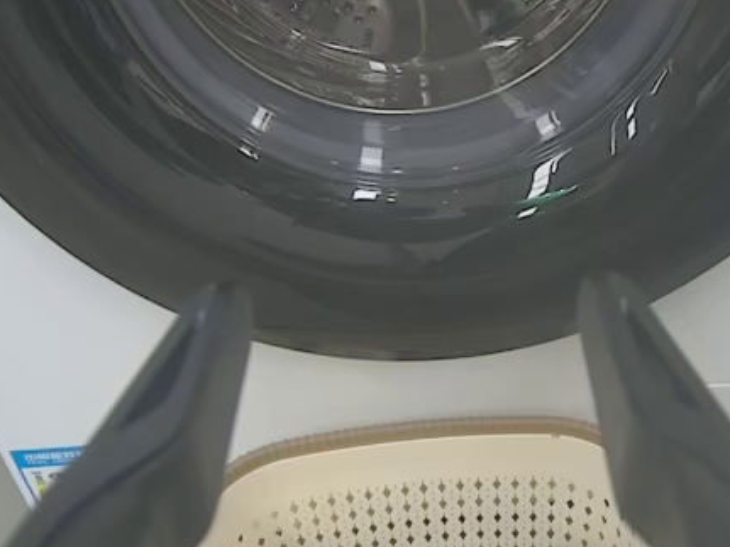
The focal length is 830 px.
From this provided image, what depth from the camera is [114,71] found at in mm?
409

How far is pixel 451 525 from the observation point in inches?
23.17

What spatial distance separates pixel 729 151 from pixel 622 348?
1.175 ft

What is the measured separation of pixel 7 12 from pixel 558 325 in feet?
1.055

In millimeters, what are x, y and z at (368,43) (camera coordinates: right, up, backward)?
(1, 126, -452)

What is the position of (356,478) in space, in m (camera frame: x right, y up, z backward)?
(-0.004, -0.132, -0.574)

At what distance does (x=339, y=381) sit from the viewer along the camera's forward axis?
54.9 cm

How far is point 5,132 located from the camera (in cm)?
40.2

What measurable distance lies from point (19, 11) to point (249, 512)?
0.336 metres

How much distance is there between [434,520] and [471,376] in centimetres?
10.8

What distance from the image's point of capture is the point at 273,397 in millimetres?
554

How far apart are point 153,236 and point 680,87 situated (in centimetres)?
28.0

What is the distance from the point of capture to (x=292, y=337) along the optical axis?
0.483 meters

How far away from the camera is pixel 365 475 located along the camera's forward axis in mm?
573

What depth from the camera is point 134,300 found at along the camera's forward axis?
1.667 feet

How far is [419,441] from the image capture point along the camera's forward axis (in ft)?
1.845

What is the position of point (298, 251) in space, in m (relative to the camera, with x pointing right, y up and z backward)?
(-0.035, 0.012, -0.454)
